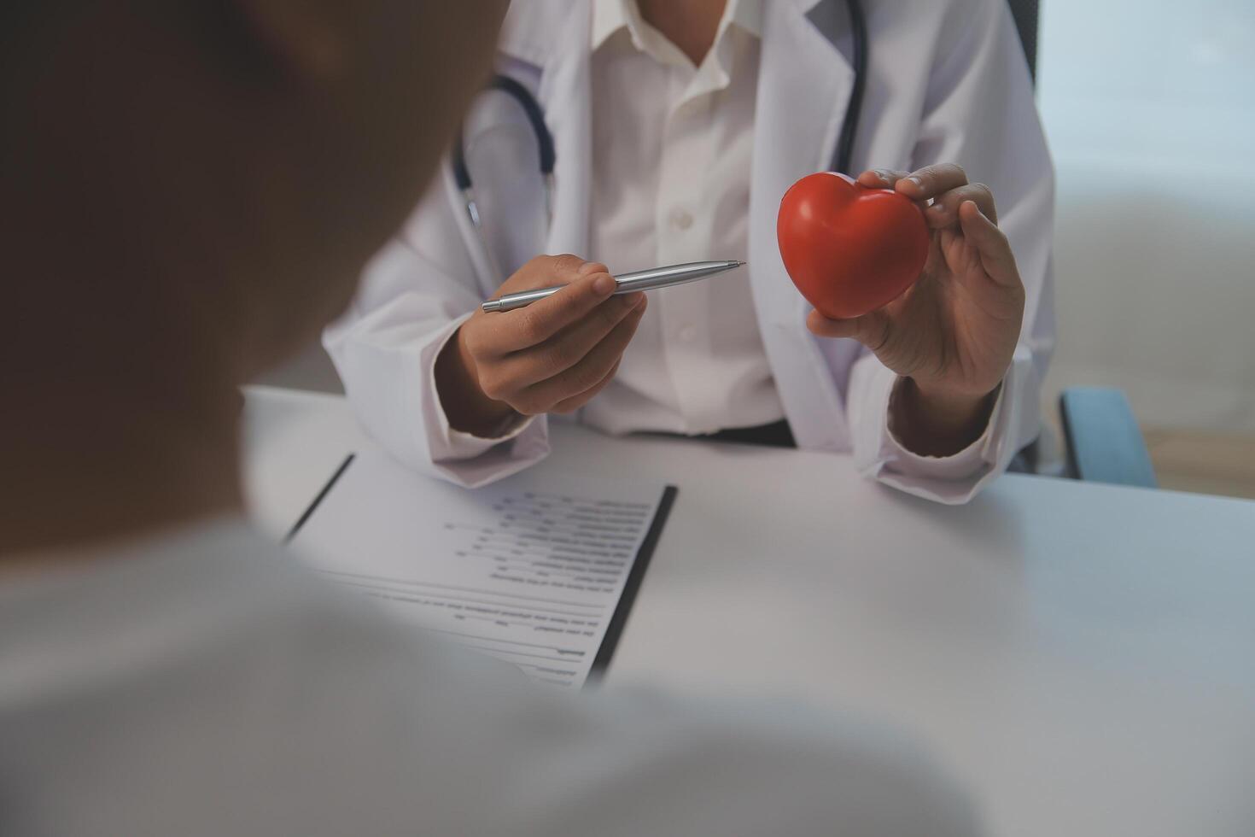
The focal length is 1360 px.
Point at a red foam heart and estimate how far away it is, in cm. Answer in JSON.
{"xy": [849, 243], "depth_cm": 68.2}
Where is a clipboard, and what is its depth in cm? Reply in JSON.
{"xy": [442, 488], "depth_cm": 89.0}
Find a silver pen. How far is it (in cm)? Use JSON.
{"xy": [627, 281], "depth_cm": 69.7}
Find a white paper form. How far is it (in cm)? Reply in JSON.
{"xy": [487, 558], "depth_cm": 81.9}
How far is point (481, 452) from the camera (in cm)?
89.3
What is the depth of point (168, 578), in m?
0.436
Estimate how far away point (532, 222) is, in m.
0.953
